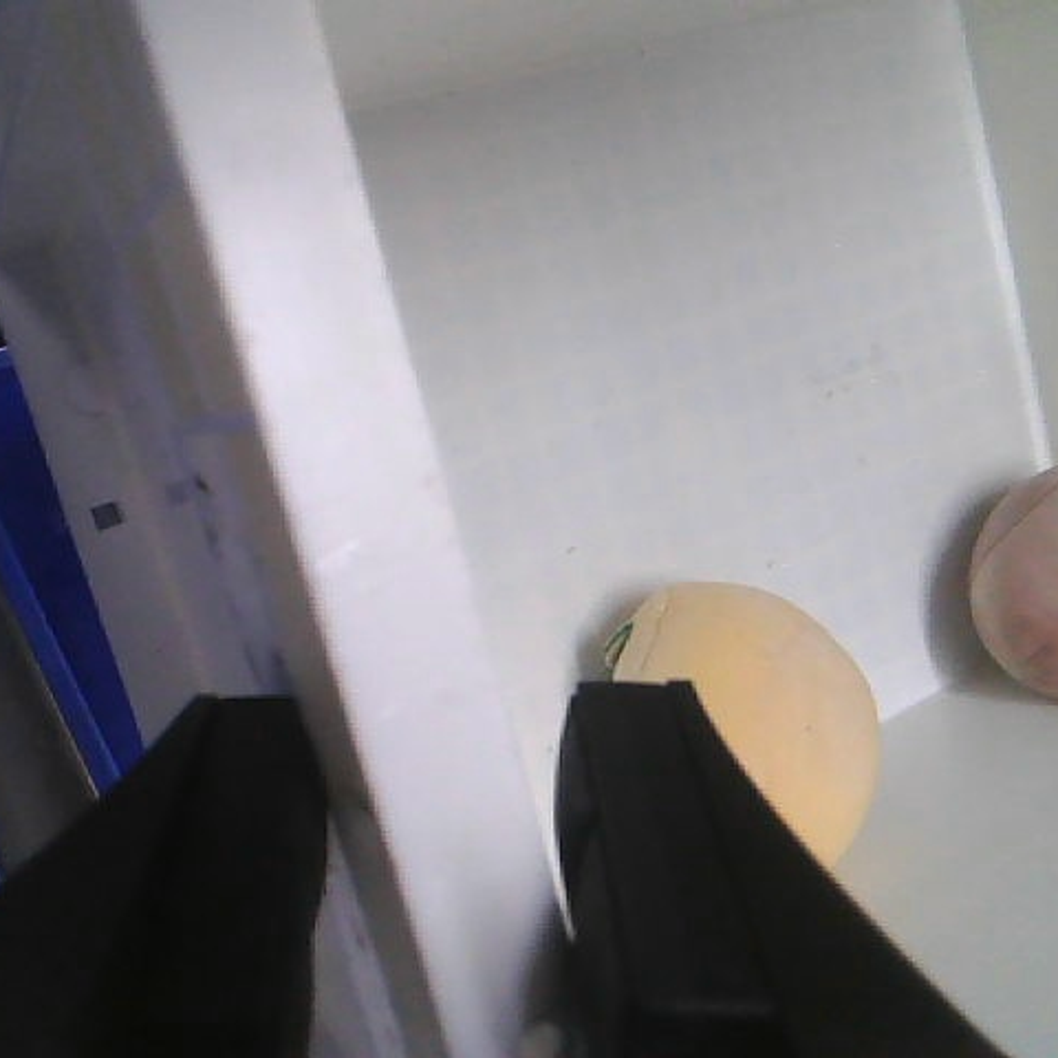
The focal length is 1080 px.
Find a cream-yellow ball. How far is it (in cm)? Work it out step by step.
Position in the image: (765, 706)
Endpoints: (651, 595), (874, 790)
Size in pixels = √((874 - 651)² + (790 - 595)²) = 296 px
Actual size ≈ 8.8 cm
Depth = focal length × actual size / size in pixels = 1080 × 8.8 / 296 = 32.1 cm
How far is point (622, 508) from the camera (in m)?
0.353
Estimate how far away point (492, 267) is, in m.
0.336
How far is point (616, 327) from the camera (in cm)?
35.6
